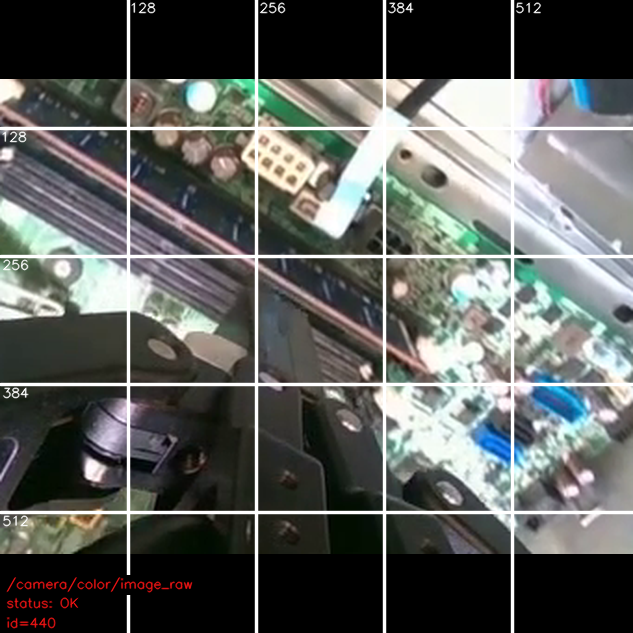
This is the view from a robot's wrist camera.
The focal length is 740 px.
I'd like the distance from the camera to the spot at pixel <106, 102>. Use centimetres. ~20.1 cm.
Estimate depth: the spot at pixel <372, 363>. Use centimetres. ~24.2 cm.
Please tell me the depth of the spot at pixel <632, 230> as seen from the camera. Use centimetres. ~17.1 cm.
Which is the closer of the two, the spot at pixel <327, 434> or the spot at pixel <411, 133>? The spot at pixel <327, 434>.
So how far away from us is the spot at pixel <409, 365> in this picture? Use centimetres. ~22.8 cm.
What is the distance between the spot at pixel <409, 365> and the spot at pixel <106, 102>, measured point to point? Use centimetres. ~11.7 cm.
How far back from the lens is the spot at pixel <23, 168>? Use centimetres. ~20.4 cm.
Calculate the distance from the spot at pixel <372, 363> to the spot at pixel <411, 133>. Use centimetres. ~7.2 cm.
